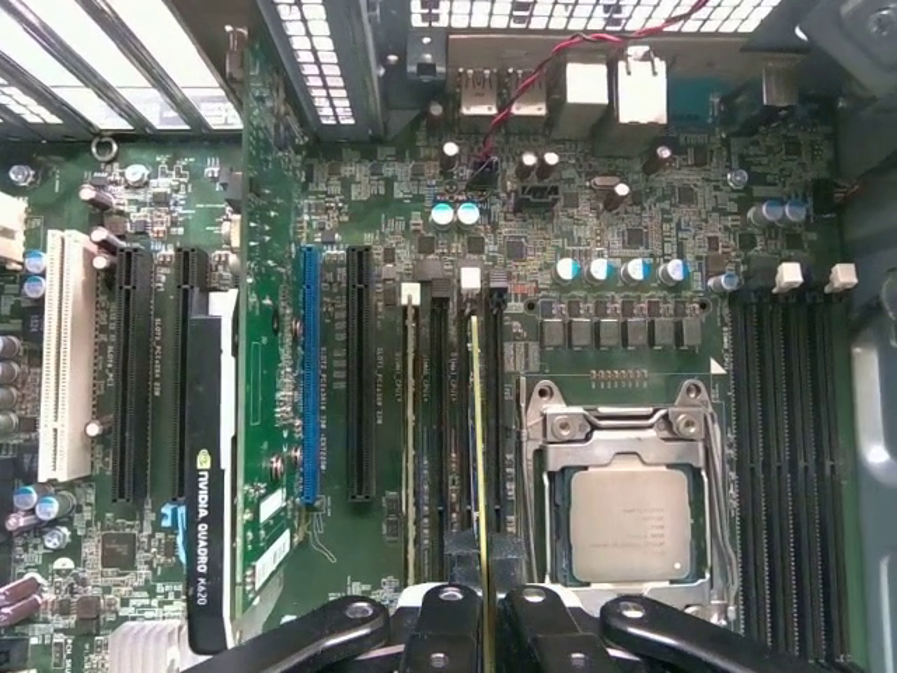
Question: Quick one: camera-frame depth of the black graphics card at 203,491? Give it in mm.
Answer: Roughly 132 mm.

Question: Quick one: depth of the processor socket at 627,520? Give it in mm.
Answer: Roughly 198 mm.

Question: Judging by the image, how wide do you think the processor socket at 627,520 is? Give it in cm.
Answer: Roughly 4.5 cm.

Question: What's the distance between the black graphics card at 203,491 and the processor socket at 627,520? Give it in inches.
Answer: Roughly 5.6 in.

